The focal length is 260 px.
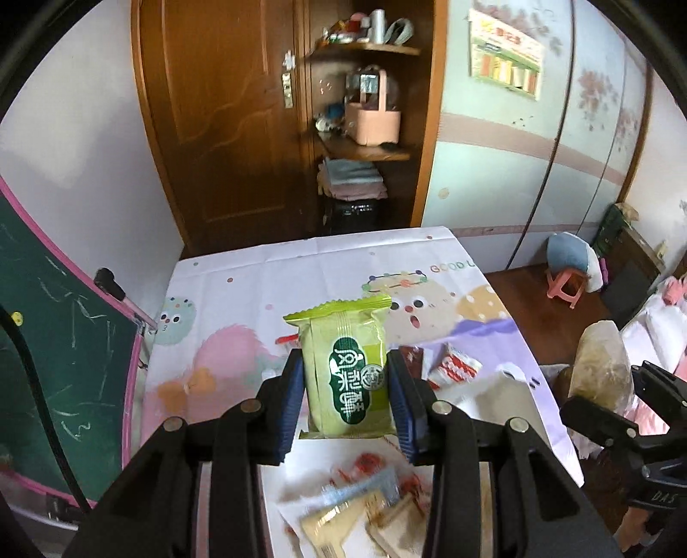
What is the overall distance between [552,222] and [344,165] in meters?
1.329

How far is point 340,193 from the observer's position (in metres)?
1.132

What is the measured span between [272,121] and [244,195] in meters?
0.476

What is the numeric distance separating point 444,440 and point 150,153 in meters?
1.636

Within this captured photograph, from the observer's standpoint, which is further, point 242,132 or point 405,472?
point 242,132

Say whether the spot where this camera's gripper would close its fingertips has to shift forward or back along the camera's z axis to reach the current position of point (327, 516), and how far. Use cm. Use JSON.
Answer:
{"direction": "forward", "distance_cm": 5.6}

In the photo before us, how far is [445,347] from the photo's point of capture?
0.383 m

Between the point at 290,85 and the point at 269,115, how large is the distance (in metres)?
0.195

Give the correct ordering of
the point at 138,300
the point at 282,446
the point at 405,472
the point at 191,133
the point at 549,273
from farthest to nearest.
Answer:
the point at 549,273, the point at 191,133, the point at 138,300, the point at 405,472, the point at 282,446

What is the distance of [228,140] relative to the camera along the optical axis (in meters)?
1.144

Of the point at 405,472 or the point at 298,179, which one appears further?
the point at 298,179

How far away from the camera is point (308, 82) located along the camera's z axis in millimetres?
1006

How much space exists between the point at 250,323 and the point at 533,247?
1706mm

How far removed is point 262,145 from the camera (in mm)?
1219

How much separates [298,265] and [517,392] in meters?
0.433

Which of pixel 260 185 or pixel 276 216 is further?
pixel 276 216

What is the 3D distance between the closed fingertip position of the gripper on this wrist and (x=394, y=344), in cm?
28.0

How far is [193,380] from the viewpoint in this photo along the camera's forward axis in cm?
34.5

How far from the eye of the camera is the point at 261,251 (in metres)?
0.542

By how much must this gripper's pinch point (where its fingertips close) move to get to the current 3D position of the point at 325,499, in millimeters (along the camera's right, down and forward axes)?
(-16, 173, 72)

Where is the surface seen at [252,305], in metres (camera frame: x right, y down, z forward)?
(-0.156, 0.026, 0.444)

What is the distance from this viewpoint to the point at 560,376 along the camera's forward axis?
446 mm

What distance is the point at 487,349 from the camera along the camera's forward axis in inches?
14.96

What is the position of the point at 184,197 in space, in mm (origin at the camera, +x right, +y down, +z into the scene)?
(-938, -560, 1307)

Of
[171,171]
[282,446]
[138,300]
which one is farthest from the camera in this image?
[171,171]

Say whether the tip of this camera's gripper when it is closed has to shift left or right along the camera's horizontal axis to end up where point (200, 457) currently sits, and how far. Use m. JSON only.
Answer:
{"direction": "left", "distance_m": 0.045}

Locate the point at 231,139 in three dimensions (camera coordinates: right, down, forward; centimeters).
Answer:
(-58.5, -80.5, 114.7)
